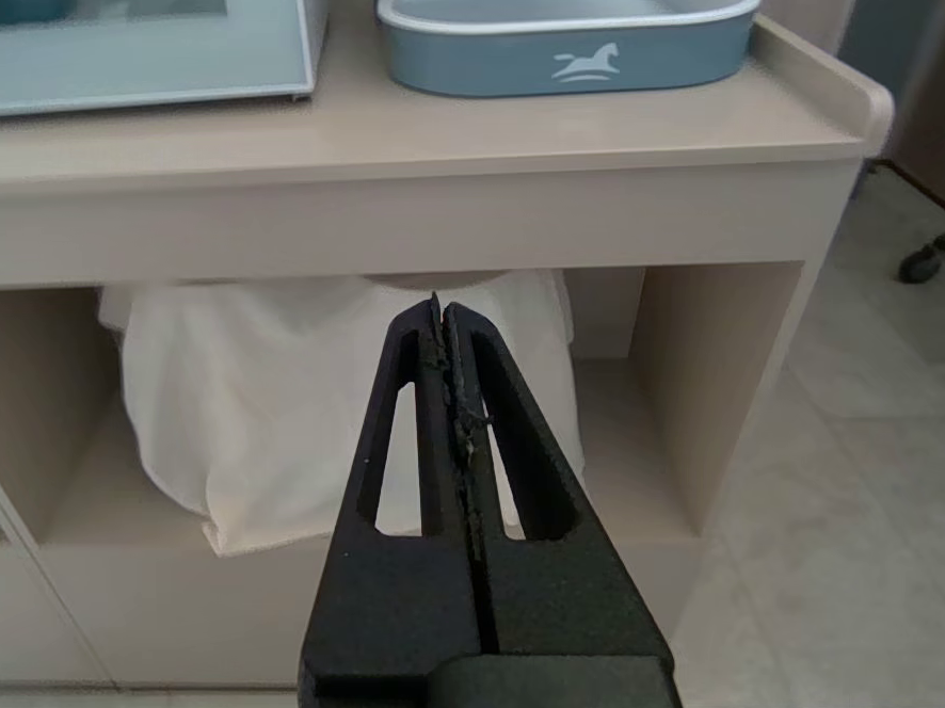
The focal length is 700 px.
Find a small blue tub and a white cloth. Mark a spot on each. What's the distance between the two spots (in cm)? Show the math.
Small blue tub: pixel (492, 35), depth ≈ 57.5 cm
White cloth: pixel (250, 353), depth ≈ 76.7 cm
Offset across the image ≈ 35.4 cm
Depth offset = 76.7 - 57.5 = 19.2 cm
Total distance = √(offset across the image² + depth offset²) = √(35.4² + 19.2²) = 40.3 cm
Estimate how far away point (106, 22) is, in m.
0.566
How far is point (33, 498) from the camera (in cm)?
85.3
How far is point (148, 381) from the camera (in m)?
0.783
